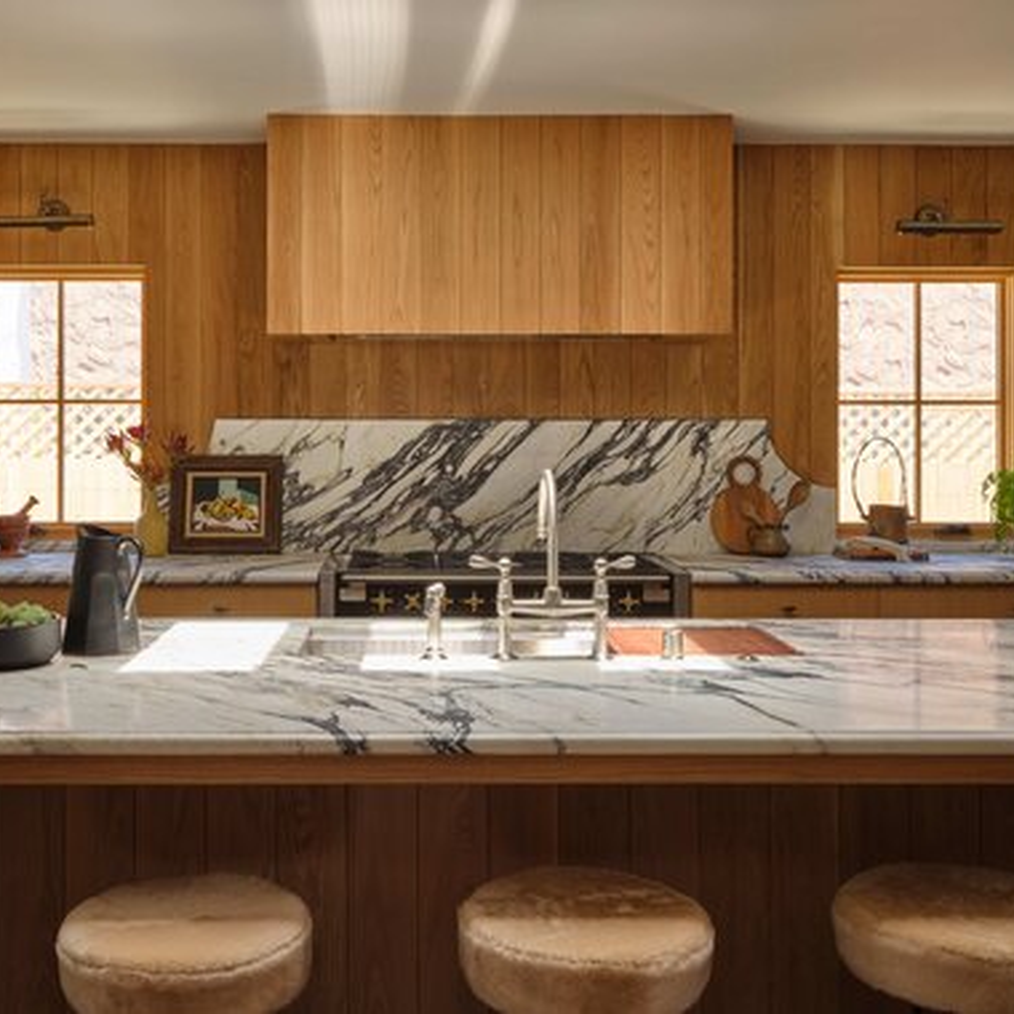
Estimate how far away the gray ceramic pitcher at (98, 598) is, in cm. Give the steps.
Edge pixels: (107, 528), (100, 656)
Physical size ≈ 24.7 cm
Size in the image = sqrt((107 - 100)^2 + (656 - 528)^2) = 128 px
Focal length ≈ 1370 px
Depth = focal length * physical size / size in the image = 1370 * 24.7 / 128 = 264.4 cm
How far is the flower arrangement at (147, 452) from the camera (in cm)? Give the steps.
Edge pixels: (107, 434), (166, 481)
Physical size ≈ 27.4 cm
Size in the image = sqrt((166 - 107)^2 + (481 - 434)^2) = 75 px
Depth = focal length * physical size / size in the image = 1370 * 27.4 / 75 = 500.5 cm
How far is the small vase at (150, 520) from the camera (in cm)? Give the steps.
Edge pixels: (155, 484), (154, 557)
Physical size ≈ 25.9 cm
Size in the image = sqrt((155 - 154)^2 + (557 - 484)^2) = 73 px
Depth = focal length * physical size / size in the image = 1370 * 25.9 / 73 = 486.1 cm
